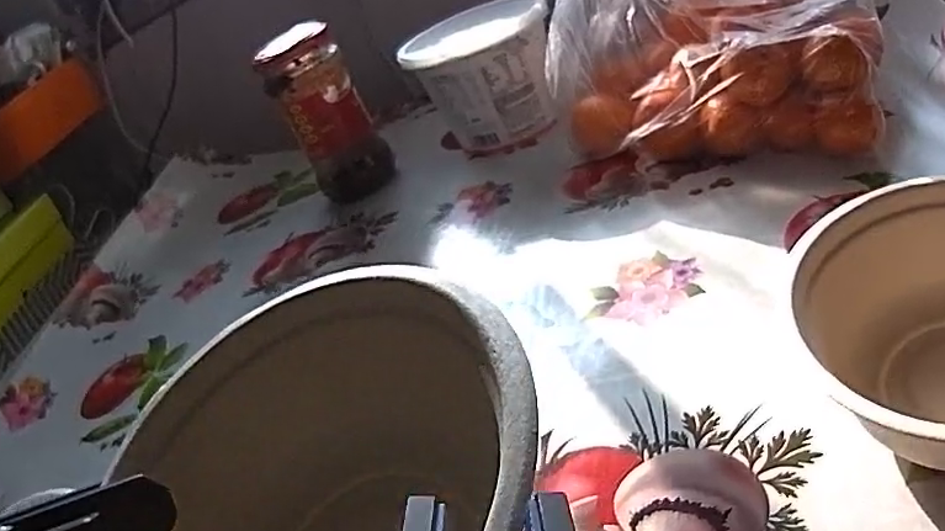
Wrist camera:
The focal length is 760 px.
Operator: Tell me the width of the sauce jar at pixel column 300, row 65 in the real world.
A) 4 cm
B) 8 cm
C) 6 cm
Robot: C) 6 cm
